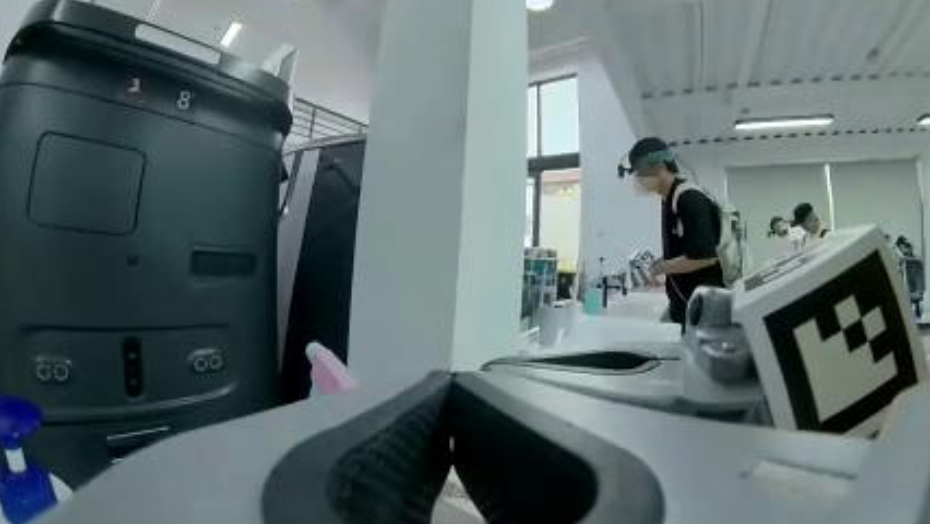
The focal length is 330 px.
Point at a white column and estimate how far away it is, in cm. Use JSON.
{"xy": [444, 101], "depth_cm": 48.9}
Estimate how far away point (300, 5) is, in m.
5.052
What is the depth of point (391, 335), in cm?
50.4
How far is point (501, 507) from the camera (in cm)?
7.4
